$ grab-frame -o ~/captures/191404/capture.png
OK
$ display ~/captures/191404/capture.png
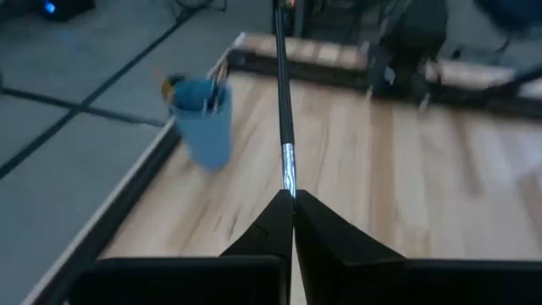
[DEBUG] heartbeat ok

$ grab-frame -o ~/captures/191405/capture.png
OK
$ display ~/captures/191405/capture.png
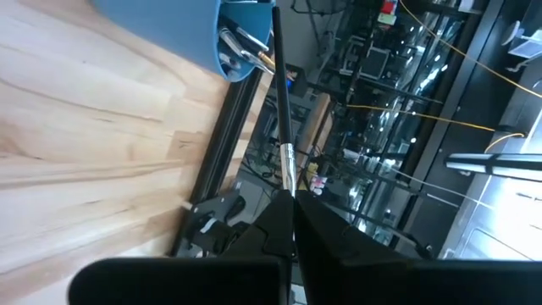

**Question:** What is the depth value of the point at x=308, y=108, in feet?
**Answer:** 5.4

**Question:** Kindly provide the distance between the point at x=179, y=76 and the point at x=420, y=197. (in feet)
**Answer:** 14.6

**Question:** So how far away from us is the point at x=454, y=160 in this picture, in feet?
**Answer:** 10.7

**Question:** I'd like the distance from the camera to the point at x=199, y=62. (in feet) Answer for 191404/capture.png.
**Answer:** 7.3

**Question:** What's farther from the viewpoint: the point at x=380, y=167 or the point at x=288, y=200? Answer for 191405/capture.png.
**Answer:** point at x=380, y=167

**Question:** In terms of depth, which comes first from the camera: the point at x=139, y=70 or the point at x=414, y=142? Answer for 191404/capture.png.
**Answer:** point at x=414, y=142

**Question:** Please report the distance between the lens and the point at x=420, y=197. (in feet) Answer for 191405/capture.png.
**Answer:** 13.3

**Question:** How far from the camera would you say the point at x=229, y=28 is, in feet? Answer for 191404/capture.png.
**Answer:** 8.7

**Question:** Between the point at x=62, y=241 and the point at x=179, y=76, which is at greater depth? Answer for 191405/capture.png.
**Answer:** point at x=179, y=76

